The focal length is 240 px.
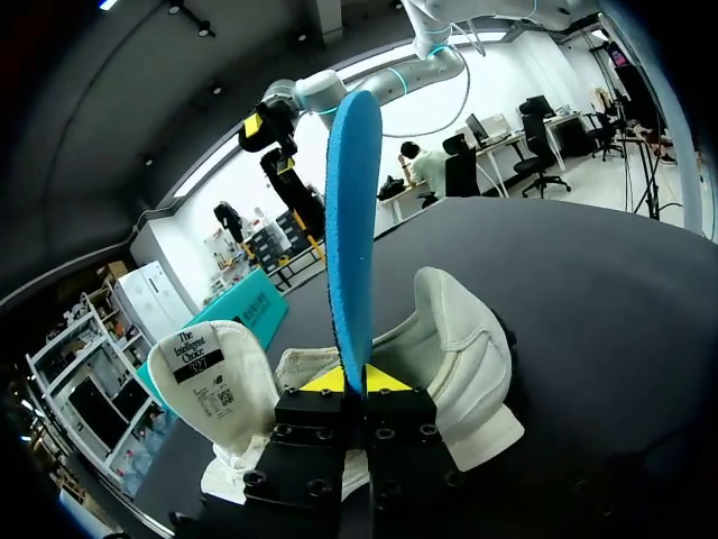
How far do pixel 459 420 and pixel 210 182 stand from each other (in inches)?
155.05

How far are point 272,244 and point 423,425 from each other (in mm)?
2930

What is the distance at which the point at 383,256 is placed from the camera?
63.9cm

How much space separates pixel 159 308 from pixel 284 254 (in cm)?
186.2

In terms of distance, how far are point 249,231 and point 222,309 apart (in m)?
3.027

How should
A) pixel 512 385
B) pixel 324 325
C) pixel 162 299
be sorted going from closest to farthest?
1. pixel 512 385
2. pixel 324 325
3. pixel 162 299

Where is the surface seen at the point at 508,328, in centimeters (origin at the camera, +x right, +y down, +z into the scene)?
(14.9, 5.2, 19.4)

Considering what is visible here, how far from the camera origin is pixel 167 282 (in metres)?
2.538

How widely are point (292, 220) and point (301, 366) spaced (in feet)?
8.914

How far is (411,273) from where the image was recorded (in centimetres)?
44.6

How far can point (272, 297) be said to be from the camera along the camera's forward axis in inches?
25.73

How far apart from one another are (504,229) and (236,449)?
0.479 m

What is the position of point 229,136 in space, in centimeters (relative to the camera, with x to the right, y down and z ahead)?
(-166.5, -181.9, 238.0)

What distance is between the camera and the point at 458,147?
164.4cm

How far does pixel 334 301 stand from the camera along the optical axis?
3.36 inches

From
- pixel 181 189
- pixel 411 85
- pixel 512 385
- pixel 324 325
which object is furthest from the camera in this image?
pixel 181 189

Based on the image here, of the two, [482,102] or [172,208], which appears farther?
[172,208]

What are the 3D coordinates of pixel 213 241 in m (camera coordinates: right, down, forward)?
(-2.224, -0.522, 3.184)

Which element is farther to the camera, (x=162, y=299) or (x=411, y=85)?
(x=162, y=299)

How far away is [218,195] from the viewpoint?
9.803 ft

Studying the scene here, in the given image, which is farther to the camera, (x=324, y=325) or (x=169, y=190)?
(x=169, y=190)

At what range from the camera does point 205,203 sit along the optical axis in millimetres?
3018

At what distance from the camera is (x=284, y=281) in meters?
3.352
